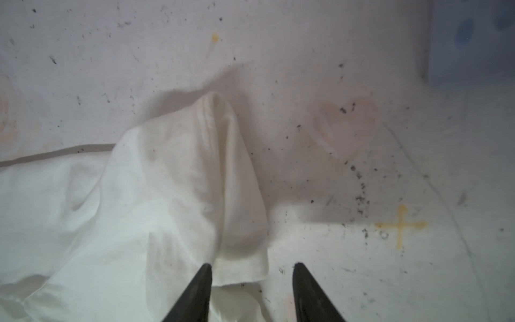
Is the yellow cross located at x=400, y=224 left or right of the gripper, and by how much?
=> right 8.9 centimeters
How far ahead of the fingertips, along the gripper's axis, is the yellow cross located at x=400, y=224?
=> about 2.0 centimeters
